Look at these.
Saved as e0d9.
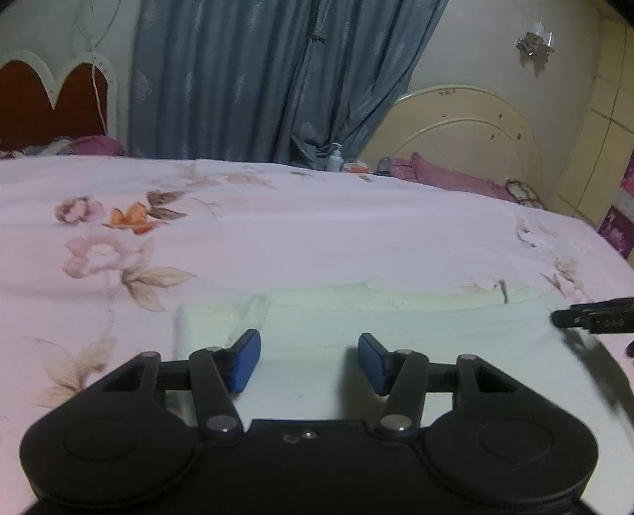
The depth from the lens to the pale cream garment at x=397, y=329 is 19 cm.
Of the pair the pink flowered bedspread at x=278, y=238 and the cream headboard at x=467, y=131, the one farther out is the cream headboard.
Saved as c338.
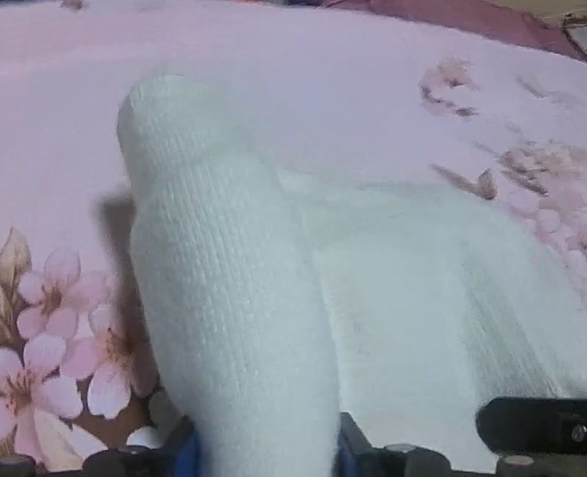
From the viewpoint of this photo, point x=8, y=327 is 19 cm away.
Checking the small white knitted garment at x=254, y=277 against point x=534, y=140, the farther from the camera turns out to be point x=534, y=140.
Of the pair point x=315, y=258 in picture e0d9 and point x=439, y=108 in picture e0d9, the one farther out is point x=439, y=108 in picture e0d9.
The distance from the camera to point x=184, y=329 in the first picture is 15 cm.
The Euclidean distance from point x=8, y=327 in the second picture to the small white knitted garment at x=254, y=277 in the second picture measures 11 cm.
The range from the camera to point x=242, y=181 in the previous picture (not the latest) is 30 cm.
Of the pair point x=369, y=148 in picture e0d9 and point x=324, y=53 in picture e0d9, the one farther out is point x=369, y=148 in picture e0d9.
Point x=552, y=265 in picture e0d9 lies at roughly 36 cm from the camera.
